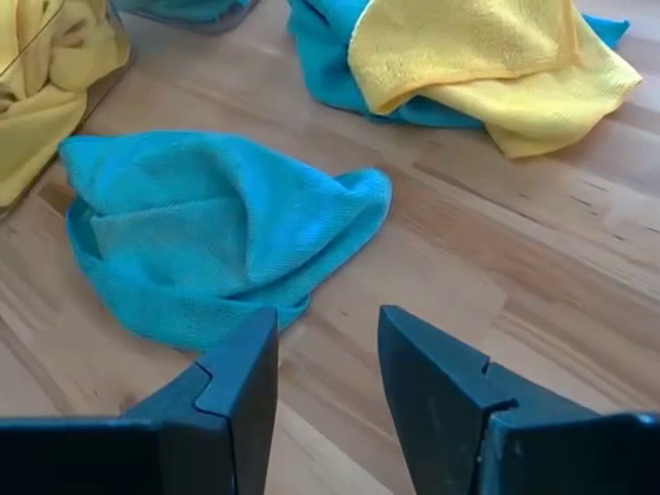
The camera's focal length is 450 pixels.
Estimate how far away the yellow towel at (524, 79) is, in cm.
27.6
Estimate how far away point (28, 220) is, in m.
0.385
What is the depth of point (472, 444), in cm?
6.2
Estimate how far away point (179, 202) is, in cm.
32.0
